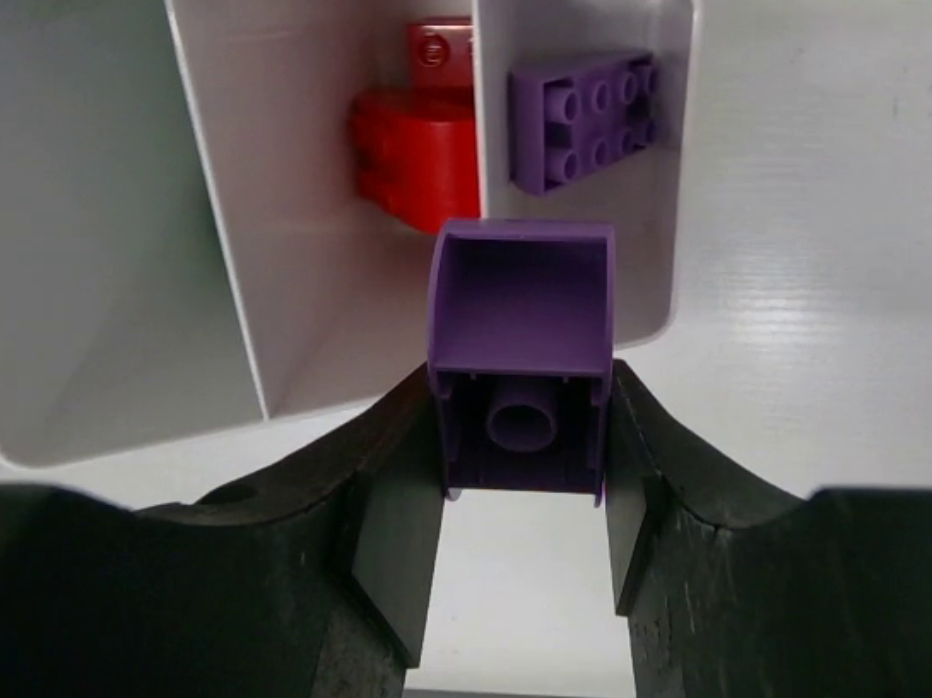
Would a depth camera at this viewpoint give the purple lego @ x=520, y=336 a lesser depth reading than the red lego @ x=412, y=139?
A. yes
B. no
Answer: A.
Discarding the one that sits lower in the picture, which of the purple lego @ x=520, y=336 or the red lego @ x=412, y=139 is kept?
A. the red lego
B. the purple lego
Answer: A.
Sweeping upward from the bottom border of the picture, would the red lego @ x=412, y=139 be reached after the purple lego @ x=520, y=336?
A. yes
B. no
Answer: A.
